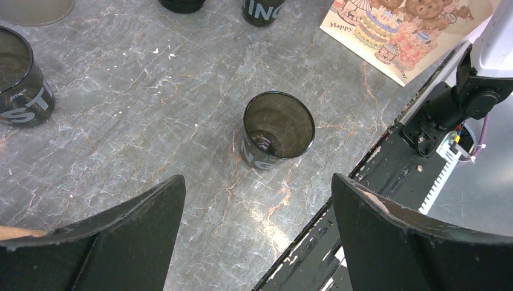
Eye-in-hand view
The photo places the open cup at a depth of 38 cm.
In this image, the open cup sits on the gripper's right.
